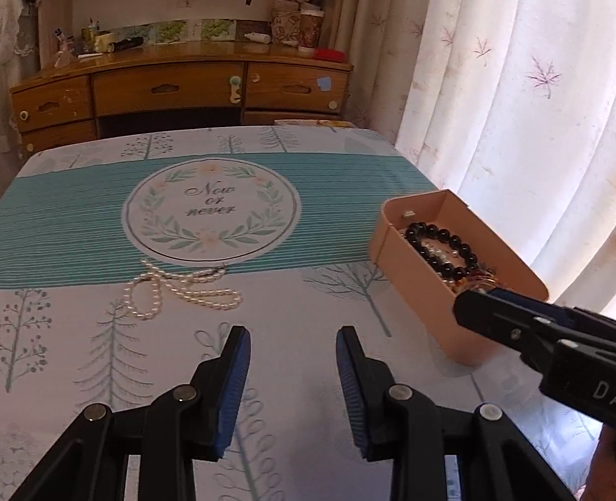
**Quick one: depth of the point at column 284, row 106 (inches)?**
37 inches

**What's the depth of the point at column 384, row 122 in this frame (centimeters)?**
86 centimeters

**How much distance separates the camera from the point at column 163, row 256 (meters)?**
0.26 meters

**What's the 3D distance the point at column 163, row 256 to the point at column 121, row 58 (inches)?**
38 inches

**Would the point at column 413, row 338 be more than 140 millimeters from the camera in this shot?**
yes

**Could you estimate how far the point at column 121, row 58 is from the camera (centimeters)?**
75 centimeters

